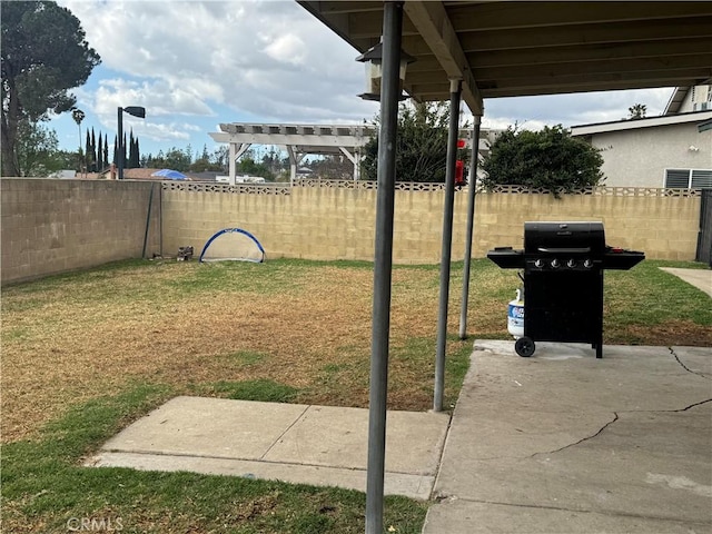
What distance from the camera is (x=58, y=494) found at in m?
3.18

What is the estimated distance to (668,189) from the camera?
12211 mm

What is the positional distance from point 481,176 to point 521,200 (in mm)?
1899

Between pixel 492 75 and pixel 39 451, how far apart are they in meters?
4.86

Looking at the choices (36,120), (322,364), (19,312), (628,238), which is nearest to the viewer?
(322,364)

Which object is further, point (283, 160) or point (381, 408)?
point (283, 160)

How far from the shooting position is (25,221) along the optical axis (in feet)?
34.7

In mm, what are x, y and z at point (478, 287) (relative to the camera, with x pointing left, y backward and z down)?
(-2058, -10055, 345)

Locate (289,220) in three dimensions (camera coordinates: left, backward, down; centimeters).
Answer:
(159, -1441, -111)

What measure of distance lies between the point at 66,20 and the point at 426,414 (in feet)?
90.7

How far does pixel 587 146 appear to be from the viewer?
13078mm

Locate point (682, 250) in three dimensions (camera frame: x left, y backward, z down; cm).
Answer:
(-663, -1220, -33)

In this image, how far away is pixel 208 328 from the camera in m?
7.50

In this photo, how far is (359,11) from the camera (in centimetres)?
372

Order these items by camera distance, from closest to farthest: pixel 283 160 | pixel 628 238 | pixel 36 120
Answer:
pixel 628 238, pixel 36 120, pixel 283 160

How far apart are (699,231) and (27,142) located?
2171cm

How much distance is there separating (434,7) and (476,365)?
3542 millimetres

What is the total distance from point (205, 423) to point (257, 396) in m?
0.67

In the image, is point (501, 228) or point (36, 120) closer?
point (501, 228)

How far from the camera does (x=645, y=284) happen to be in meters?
9.34

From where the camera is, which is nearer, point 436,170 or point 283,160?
point 436,170

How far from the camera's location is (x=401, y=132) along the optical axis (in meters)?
15.9

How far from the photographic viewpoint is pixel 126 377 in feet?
17.8
